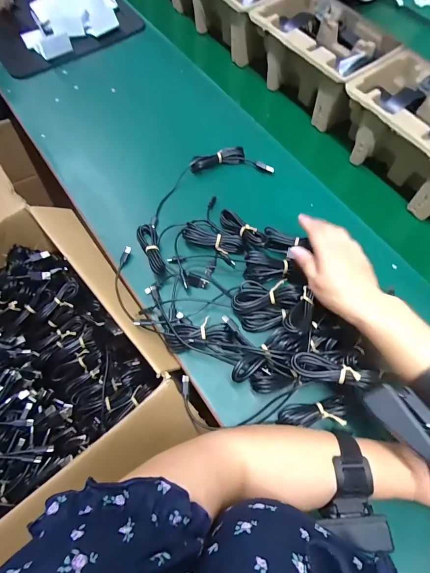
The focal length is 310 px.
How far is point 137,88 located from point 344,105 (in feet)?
1.256

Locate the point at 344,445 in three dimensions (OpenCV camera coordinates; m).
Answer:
(0.133, 0.164, 0.323)

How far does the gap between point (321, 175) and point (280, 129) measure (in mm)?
116

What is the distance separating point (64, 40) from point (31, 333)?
1.853ft

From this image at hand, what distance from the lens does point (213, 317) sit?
1.425 ft

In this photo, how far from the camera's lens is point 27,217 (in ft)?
1.736

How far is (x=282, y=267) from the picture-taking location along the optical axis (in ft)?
1.419

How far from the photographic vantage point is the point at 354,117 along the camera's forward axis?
504mm

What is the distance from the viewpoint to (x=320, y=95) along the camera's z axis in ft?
1.739

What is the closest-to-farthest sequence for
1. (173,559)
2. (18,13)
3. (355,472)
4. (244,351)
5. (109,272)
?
(173,559) < (355,472) < (244,351) < (109,272) < (18,13)

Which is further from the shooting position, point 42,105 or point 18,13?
point 18,13

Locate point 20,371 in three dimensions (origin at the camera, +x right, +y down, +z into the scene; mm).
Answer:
(-299, 131, 484)

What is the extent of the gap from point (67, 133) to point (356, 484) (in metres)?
0.648

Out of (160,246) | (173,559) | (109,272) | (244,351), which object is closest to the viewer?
(173,559)

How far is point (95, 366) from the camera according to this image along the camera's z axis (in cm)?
51.4

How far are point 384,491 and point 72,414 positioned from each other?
1.345 ft

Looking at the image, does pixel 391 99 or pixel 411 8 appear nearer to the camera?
pixel 391 99

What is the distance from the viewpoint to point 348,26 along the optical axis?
538 millimetres

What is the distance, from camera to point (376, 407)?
298 mm

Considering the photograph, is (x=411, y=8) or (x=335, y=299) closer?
(x=335, y=299)

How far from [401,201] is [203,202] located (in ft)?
1.053

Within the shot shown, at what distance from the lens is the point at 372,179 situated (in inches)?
20.93

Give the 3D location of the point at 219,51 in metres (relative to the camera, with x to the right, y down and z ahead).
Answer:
(0.010, -0.499, 0.666)
